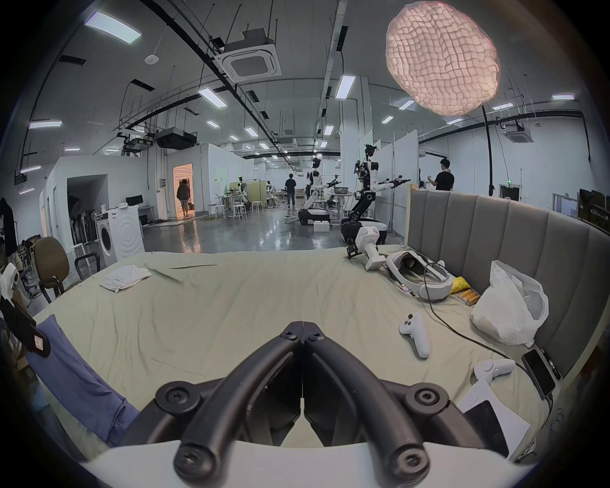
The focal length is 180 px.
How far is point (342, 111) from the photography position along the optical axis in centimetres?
488.7

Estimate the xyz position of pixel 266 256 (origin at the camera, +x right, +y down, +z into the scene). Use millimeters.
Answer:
(-199, 63, 914)

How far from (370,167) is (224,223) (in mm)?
3916

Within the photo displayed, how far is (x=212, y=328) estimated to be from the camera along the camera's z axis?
398 millimetres

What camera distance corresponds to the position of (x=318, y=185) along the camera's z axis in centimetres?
382.9

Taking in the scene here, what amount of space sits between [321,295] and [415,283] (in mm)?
312

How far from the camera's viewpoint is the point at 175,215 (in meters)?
5.965

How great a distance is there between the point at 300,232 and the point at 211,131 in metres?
6.142

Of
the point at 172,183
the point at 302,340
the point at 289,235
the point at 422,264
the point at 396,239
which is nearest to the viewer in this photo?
the point at 302,340

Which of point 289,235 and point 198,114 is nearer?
point 289,235

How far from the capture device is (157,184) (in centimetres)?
513.5

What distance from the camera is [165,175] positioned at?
18.264 ft

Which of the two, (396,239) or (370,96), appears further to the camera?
(370,96)

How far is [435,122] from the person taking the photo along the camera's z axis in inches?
193.79

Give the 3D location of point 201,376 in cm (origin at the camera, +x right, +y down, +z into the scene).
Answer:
(-20.8, 26.4, 25.7)

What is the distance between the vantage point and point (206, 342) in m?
0.348

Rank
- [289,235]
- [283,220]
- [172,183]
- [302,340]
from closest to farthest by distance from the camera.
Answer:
[302,340]
[289,235]
[283,220]
[172,183]

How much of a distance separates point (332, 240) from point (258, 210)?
4290 mm

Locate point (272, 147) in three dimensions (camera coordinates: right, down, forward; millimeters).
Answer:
(-1382, -4020, 6736)

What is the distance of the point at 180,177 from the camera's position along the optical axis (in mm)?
5869

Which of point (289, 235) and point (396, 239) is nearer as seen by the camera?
point (396, 239)

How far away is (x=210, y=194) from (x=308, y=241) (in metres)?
5.166

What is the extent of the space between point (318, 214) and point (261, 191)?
141.21 inches
